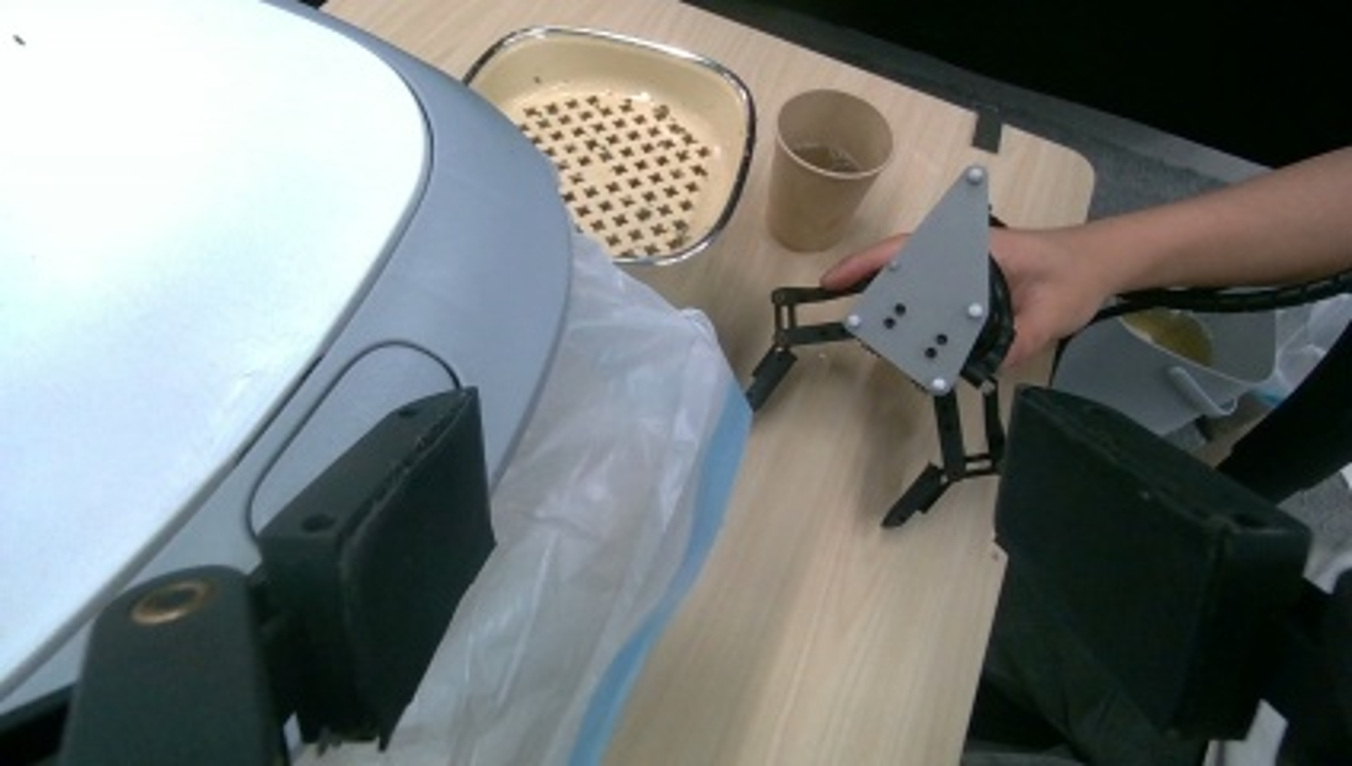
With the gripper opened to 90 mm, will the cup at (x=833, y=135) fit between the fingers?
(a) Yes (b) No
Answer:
a
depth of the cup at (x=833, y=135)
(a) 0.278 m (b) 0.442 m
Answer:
b
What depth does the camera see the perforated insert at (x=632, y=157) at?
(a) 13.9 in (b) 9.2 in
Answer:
a
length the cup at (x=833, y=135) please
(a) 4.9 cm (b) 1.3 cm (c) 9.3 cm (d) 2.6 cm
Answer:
c
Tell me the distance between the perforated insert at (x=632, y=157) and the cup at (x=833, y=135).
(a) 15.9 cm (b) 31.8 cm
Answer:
a
